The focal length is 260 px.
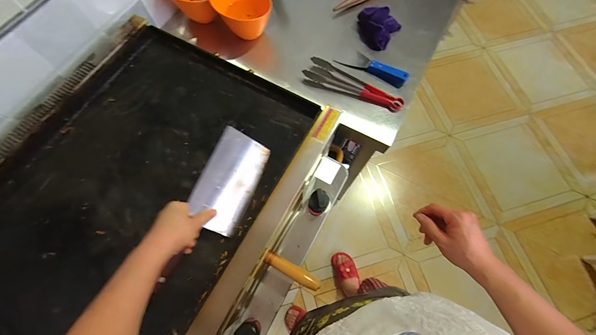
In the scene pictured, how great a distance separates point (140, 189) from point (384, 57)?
0.750m

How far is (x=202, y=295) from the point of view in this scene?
0.452 m

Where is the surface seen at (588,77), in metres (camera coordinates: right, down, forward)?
(2.015, -0.626, 1.776)

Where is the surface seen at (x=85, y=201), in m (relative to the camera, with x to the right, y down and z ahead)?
(-0.421, 0.067, 0.507)

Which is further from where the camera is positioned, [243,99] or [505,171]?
[505,171]

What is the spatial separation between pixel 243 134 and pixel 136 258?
0.280 metres

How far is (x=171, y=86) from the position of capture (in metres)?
0.606

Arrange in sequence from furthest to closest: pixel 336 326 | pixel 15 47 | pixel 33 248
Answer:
pixel 15 47 > pixel 33 248 > pixel 336 326

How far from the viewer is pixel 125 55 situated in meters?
0.617

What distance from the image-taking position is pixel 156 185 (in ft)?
1.712

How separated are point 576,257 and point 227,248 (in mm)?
1811

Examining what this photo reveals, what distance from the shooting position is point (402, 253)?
1307mm

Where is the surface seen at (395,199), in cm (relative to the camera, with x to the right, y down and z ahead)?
(53.8, 17.5, 141.2)

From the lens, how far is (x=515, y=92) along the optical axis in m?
1.631

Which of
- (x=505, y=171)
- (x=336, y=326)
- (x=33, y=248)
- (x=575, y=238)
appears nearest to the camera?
(x=336, y=326)

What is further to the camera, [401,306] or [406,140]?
[406,140]

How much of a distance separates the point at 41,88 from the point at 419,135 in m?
1.599

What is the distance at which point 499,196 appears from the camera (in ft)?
5.482

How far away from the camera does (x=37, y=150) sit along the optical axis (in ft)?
1.754

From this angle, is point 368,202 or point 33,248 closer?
point 33,248

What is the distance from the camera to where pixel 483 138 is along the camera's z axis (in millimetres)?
1530

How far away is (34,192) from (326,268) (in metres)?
1.099

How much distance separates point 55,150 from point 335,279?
1.155 meters
